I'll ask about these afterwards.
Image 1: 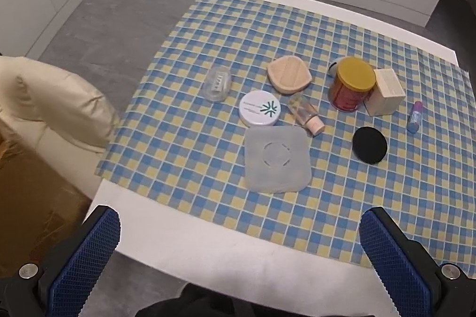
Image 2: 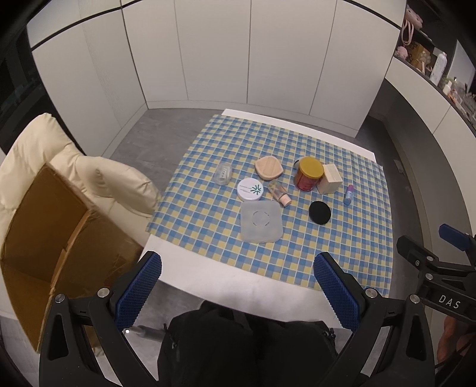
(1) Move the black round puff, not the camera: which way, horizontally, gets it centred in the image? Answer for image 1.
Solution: left
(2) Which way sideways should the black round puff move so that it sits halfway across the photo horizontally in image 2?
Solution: left
